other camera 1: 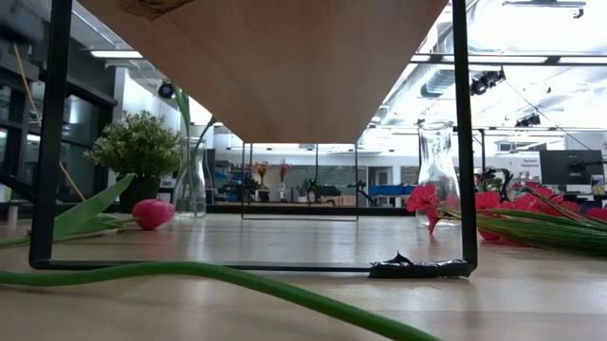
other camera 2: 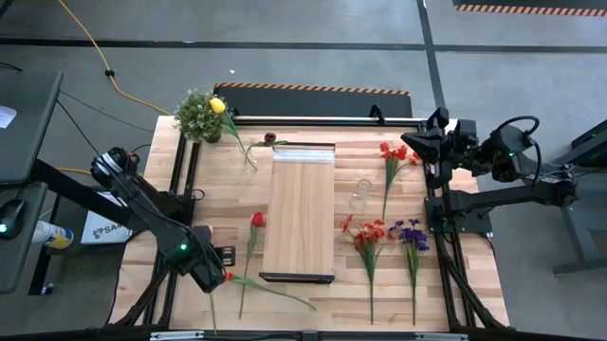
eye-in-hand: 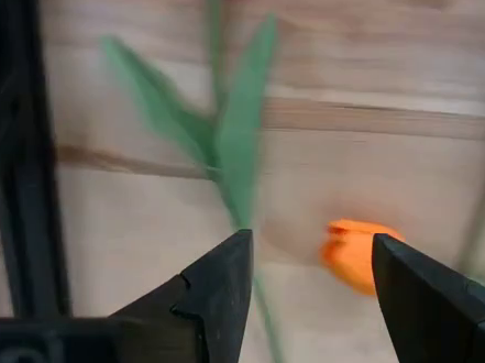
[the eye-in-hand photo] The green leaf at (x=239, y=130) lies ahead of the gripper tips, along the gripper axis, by 7.6 centimetres.
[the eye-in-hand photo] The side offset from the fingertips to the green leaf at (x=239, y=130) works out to 3.3 centimetres left.
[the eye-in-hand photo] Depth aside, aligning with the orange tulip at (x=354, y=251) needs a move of 2.4 centimetres right and 3.5 centimetres down.
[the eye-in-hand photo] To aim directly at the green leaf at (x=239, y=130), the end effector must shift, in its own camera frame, up.
